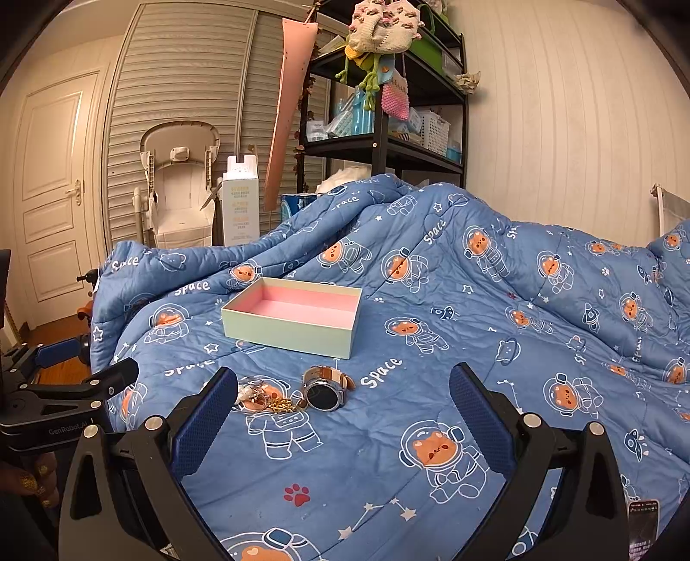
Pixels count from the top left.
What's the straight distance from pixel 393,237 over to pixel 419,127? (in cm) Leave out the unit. 81.4
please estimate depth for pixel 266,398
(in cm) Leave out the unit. 27.5
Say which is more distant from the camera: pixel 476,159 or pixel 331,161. pixel 331,161
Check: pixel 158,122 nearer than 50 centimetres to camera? no
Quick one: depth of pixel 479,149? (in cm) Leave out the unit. 120.1
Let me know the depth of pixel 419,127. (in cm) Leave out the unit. 100.7
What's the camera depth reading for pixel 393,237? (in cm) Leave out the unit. 55.3
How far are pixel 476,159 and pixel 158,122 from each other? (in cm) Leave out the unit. 185.6
